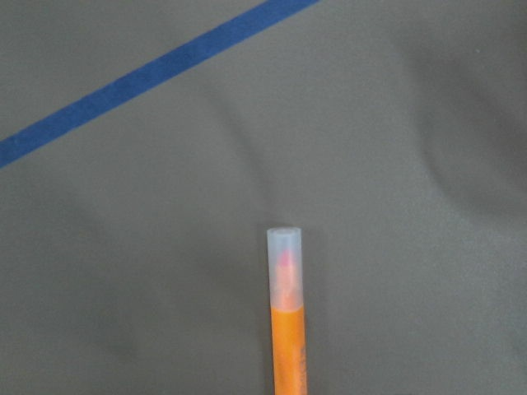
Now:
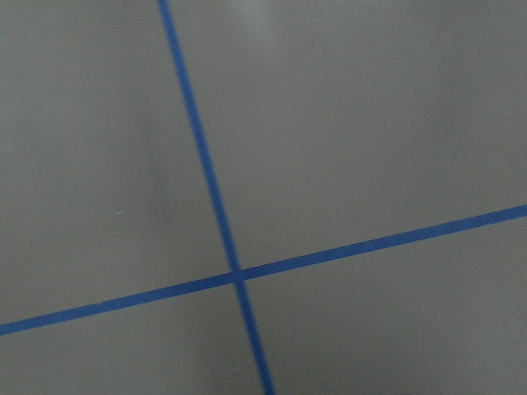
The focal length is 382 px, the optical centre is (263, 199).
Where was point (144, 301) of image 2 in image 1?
out of view
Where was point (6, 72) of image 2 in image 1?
out of view
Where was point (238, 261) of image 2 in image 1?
out of view
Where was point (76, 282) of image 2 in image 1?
out of view
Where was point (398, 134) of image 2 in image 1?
out of view
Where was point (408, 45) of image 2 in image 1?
out of view
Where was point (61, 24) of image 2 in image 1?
out of view
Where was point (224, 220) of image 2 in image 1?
out of view
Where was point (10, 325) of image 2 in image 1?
out of view
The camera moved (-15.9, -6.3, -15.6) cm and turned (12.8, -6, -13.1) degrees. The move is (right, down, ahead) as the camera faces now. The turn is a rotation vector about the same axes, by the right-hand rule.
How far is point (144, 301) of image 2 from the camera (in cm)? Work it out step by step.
In image 1: out of view, so can't triangulate
Depth by eye ≈ 35.5 cm
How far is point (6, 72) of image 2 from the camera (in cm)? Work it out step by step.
In image 1: out of view, so can't triangulate
Depth by eye ≈ 38.2 cm
